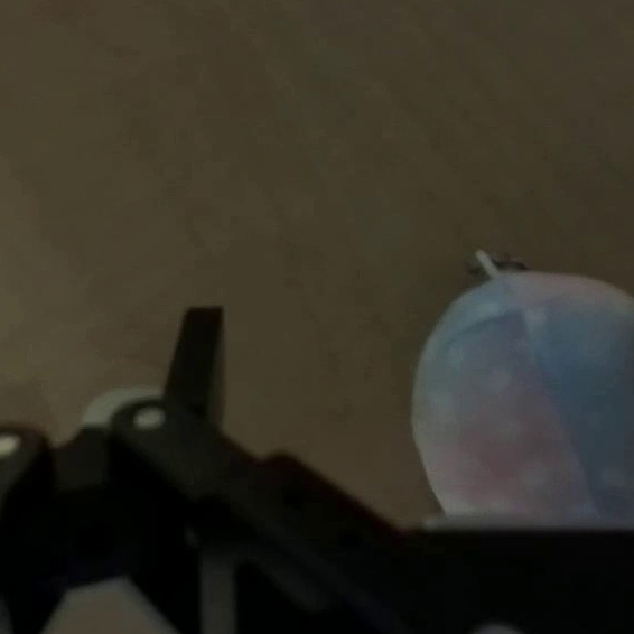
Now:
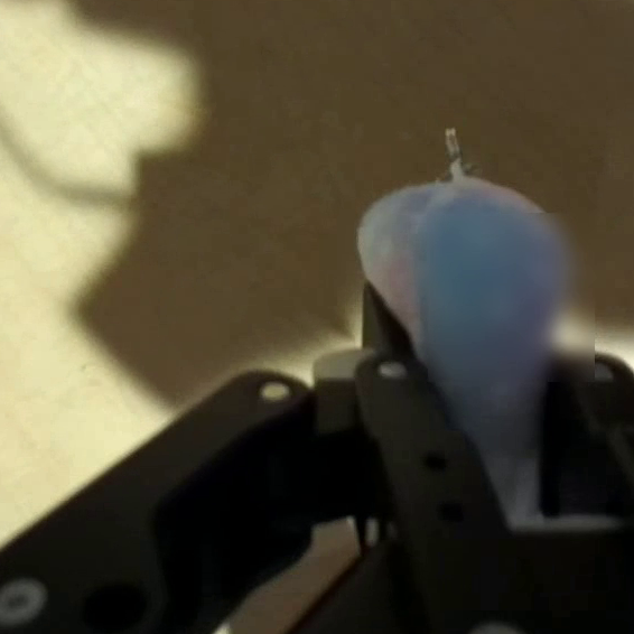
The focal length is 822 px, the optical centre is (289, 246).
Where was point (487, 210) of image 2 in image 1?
moved
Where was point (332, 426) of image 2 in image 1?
on the gripper
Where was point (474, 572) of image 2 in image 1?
on the gripper
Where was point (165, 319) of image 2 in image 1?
out of view
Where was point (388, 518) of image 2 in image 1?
on the gripper
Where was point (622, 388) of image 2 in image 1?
on the gripper
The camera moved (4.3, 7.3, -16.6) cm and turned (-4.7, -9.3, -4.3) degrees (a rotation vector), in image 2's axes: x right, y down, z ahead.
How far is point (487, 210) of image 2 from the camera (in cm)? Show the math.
Same point in image 1: it moved, so can't triangulate
Estimated depth ≈ 15.1 cm
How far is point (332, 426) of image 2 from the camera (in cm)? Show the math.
Same point in image 1: it moves with the camera, so can't triangulate
Estimated depth ≈ 12.1 cm
